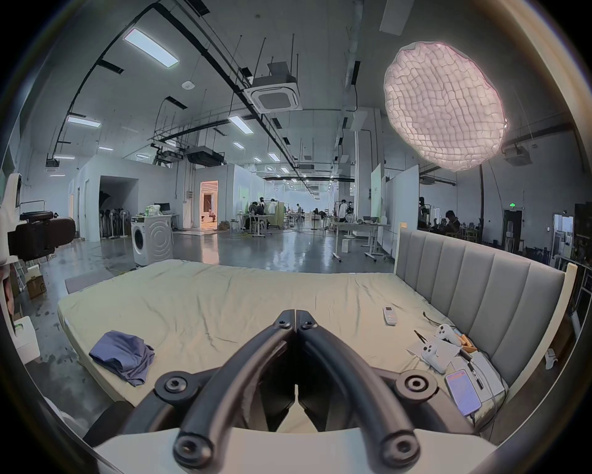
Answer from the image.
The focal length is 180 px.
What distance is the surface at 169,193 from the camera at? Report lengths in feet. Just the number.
21.4
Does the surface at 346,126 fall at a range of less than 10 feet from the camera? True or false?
false
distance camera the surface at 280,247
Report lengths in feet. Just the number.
15.0
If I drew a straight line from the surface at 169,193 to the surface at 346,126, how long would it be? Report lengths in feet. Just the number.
27.4
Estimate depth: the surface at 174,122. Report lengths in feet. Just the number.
17.9
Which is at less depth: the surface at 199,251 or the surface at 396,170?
surface at 199,251
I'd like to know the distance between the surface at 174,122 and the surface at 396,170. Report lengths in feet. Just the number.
33.7
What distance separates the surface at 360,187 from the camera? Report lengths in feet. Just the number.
19.0
